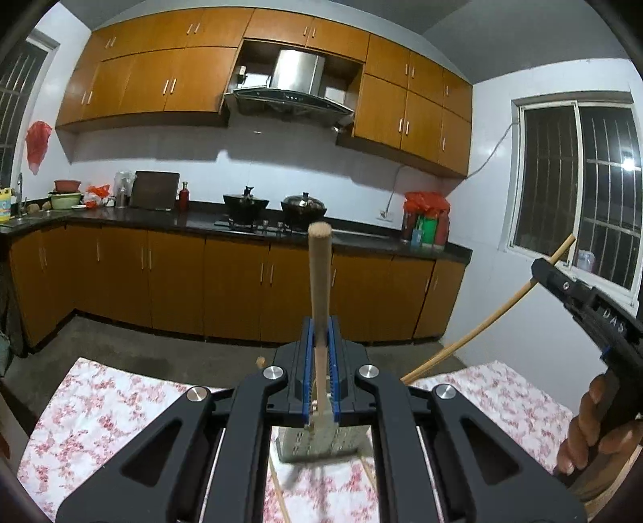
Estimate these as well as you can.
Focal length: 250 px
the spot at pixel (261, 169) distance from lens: 180 centimeters
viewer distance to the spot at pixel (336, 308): 162 centimeters
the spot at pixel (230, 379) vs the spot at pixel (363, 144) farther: The spot at pixel (363, 144)
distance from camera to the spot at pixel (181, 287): 133 centimeters
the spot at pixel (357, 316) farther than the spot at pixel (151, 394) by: 134 centimeters
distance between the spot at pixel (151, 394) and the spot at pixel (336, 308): 135 centimeters
